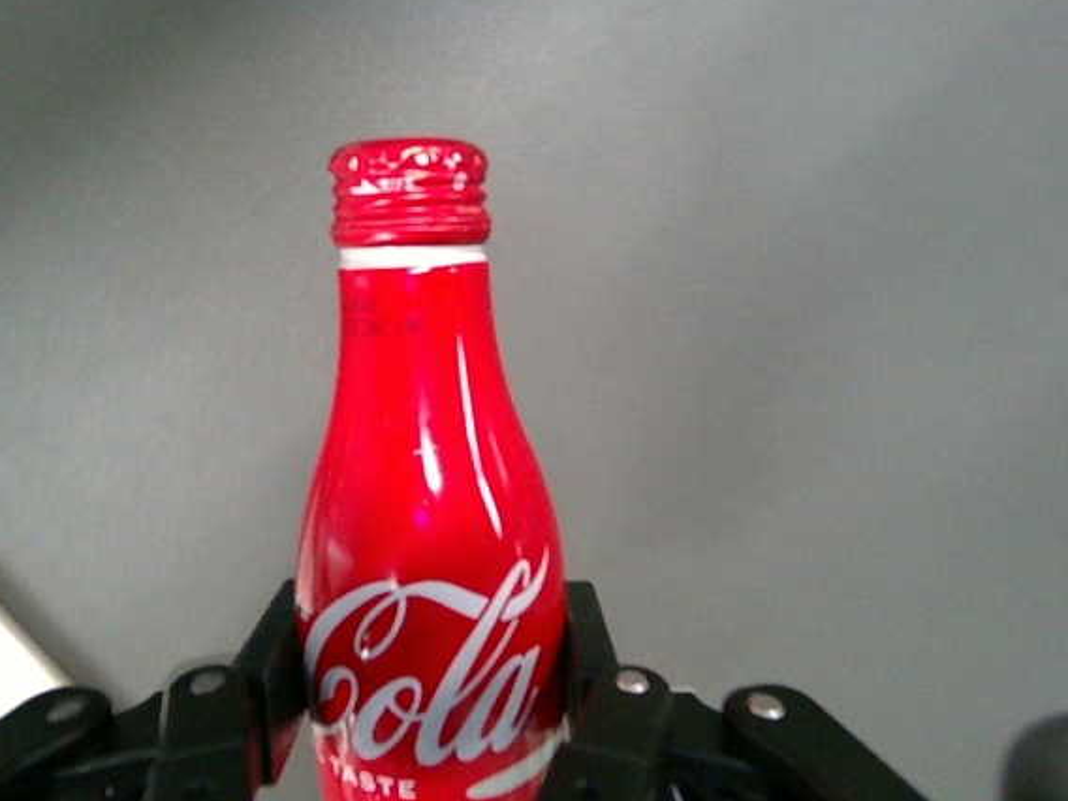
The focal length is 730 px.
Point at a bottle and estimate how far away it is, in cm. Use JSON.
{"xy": [431, 593], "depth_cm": 11.2}
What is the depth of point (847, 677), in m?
0.359
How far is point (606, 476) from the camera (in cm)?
33.7
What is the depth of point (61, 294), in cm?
31.1
